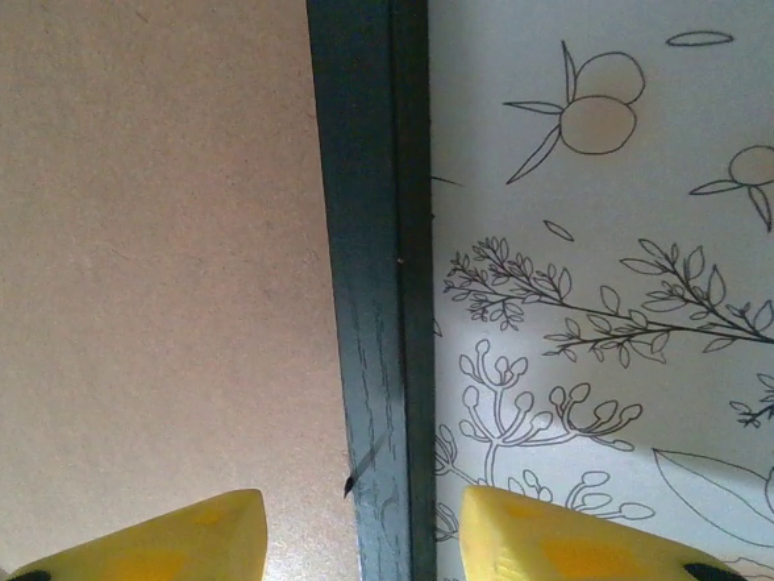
Query: Give the pixel coordinates of any board.
Result: (130, 264)
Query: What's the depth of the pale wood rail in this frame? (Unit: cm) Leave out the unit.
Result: pale wood rail not found
Query: Per the end effector's camera, does it need to go up or down to point at the rail at (373, 264)?
Result: up
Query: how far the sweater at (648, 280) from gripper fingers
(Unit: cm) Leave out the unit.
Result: sweater not visible
